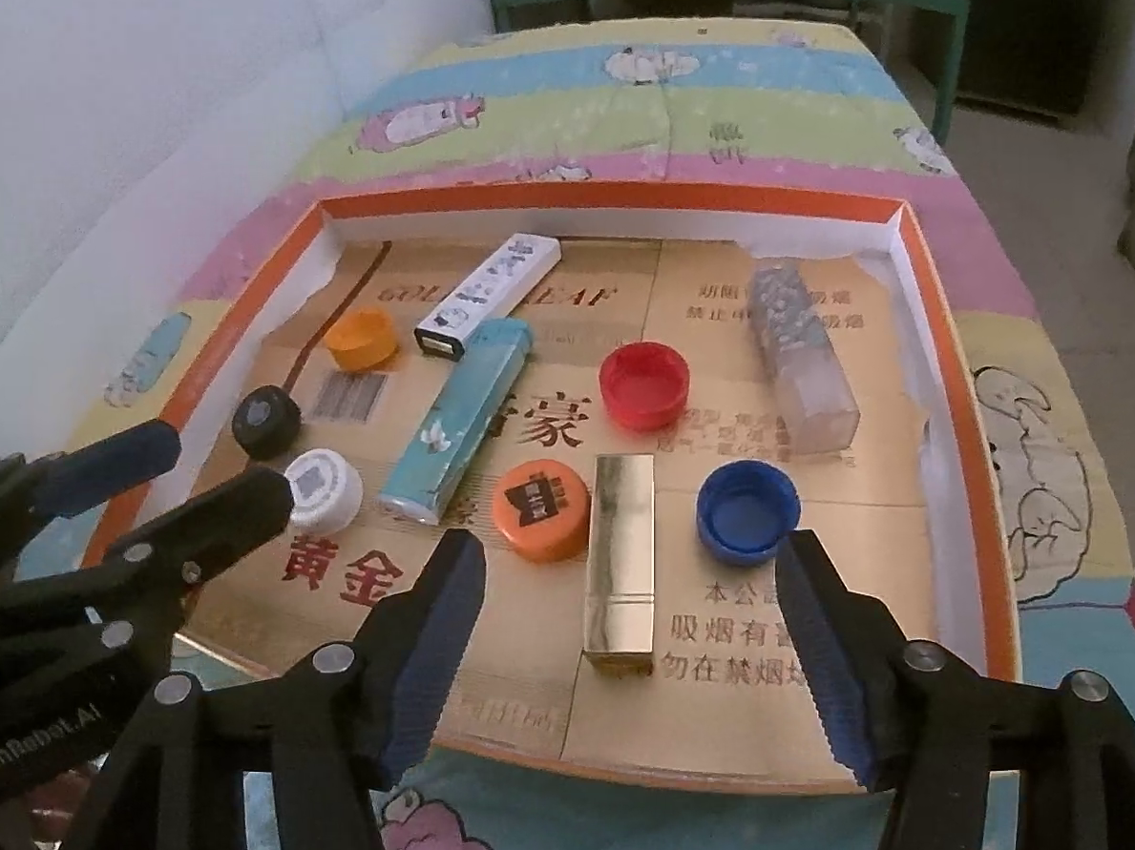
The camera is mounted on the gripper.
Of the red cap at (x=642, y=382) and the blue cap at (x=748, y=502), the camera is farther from the red cap.
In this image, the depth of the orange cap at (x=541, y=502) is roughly 16.9 cm.
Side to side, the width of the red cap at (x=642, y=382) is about 2.9 cm.
